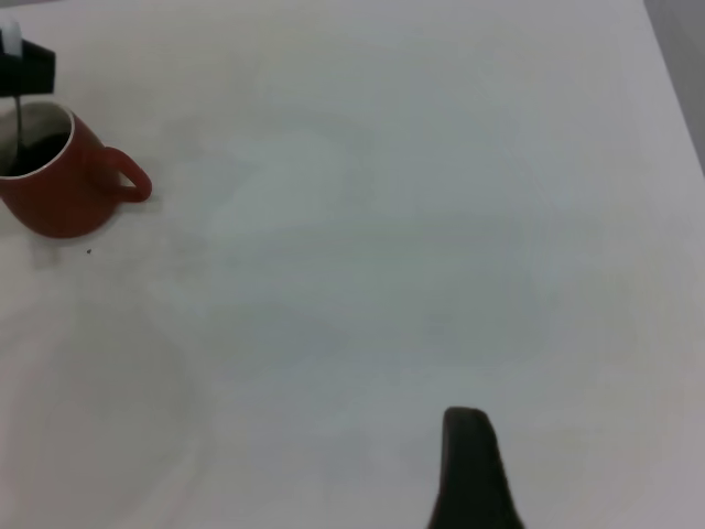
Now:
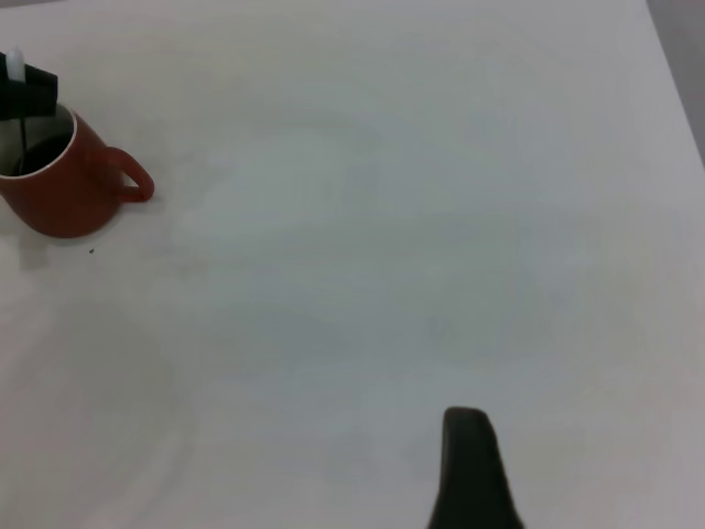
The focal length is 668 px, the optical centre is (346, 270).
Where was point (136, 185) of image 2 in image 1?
[133, 185]
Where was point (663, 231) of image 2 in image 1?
[662, 231]
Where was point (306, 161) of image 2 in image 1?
[305, 161]
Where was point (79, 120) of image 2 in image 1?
[77, 120]
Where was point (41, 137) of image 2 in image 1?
[37, 137]
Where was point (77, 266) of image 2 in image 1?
[75, 266]
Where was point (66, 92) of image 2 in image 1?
[65, 90]
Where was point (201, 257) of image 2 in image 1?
[199, 257]
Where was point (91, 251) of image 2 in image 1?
[89, 251]
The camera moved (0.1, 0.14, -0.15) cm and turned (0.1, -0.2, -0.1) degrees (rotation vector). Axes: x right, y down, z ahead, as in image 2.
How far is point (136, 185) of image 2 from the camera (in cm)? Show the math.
Same point in image 1: (133, 185)
Lens distortion: small
Corrected for the turn = (133, 185) rotated by (-0.1, 0.2, 0.1) degrees = (136, 186)
Shift in y = 186 - 185 = 1 px, too small to triangulate
Depth by eye: about 60.7 cm
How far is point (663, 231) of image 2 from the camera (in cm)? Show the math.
Same point in image 1: (662, 231)
Lens distortion: small
Corrected for the turn = (662, 231) rotated by (-0.1, 0.2, 0.1) degrees = (665, 233)
Shift in x = 665 - 663 = 2 px, too small to triangulate
Depth by eye: about 54.2 cm
